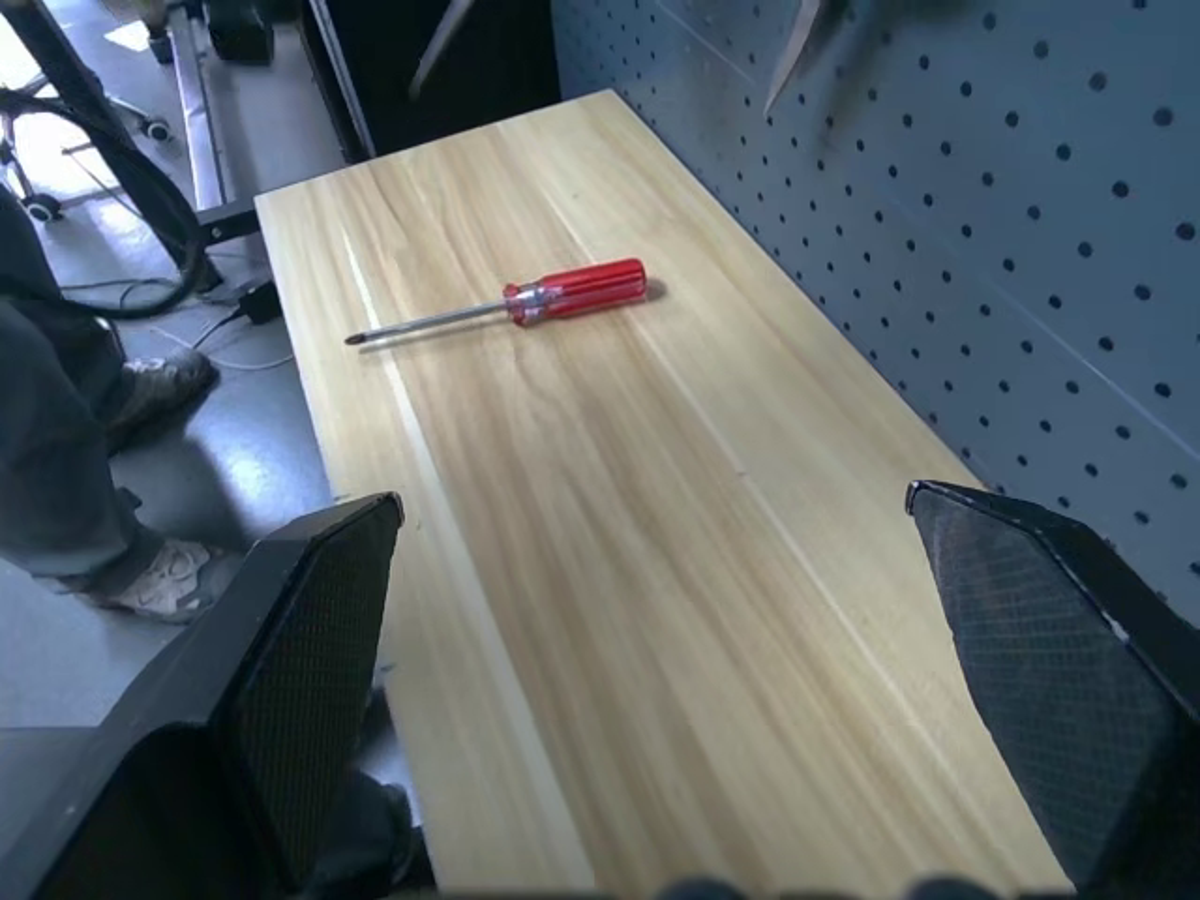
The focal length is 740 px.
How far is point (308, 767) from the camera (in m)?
0.071
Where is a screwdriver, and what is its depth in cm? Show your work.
Pixel: (602, 285)
Endpoints: (346, 342), (646, 276)
Size in the image = sqrt((646 - 346)**2 + (342 - 276)**2) = 307 px
True size ~ 18.2 cm
Depth = focal length * true size / size in the image = 740 * 18.2 / 307 = 43.9 cm
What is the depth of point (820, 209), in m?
0.391
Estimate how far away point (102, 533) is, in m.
0.925
